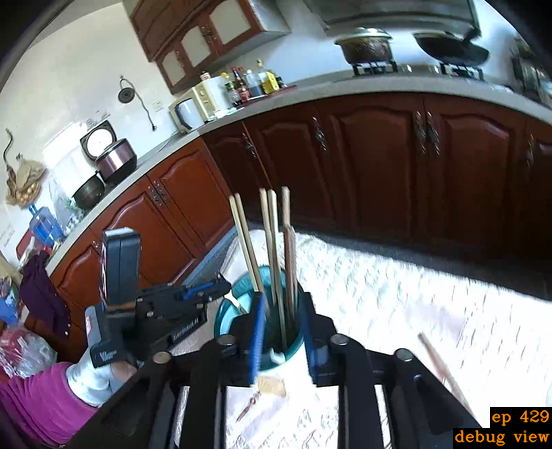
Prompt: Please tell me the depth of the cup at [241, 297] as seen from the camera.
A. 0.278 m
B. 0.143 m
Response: A

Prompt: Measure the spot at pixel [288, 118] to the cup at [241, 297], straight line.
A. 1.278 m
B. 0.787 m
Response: B

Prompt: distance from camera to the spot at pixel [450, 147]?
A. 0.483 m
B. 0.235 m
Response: A

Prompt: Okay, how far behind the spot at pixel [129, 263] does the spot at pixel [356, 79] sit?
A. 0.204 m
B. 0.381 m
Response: B

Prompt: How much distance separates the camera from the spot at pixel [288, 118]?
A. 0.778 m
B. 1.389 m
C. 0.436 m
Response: A

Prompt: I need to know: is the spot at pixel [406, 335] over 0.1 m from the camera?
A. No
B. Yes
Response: B

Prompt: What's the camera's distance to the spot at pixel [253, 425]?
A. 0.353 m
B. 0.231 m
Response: B

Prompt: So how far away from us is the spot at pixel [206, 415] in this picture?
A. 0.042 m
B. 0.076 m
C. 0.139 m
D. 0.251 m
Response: A

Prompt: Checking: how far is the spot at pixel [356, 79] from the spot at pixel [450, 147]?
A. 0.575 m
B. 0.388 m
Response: B

